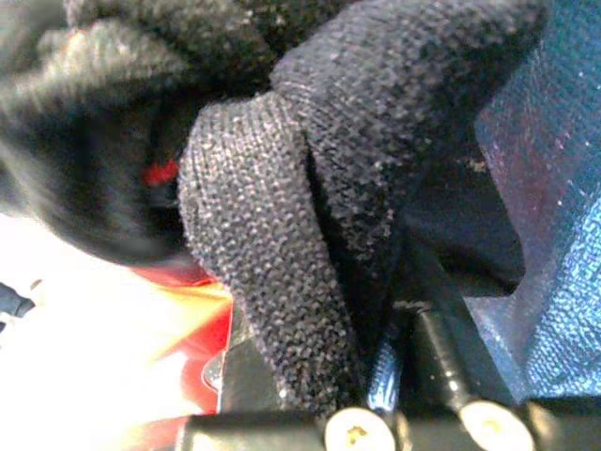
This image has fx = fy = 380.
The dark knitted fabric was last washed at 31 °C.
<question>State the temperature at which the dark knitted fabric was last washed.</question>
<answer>31 °C</answer>
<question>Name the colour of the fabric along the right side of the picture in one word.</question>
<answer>Blue</answer>
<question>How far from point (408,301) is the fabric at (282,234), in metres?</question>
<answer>0.024 m</answer>
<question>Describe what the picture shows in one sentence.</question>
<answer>A close-up of dark knitted fabric hanging down in front of the gripper, with a textured cloth to the right and a shiny object and bright glare at the lower left.</answer>
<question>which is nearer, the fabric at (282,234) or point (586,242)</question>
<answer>the fabric at (282,234)</answer>
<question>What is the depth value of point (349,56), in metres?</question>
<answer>0.051 m</answer>
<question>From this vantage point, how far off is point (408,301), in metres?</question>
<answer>0.061 m</answer>
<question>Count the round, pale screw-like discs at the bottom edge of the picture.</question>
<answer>Two</answer>
